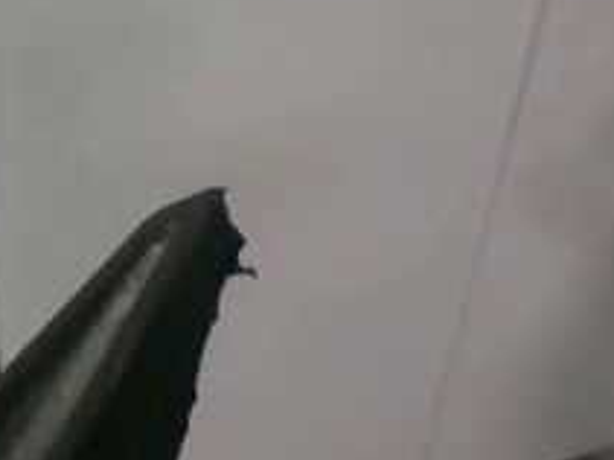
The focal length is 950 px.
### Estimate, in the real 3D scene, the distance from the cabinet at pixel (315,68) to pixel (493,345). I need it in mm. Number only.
194

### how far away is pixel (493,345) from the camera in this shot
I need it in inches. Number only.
17.3

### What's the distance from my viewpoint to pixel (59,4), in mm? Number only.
255

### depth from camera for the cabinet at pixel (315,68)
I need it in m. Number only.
0.299

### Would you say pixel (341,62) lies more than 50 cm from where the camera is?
nope

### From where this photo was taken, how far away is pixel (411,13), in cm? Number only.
30.0

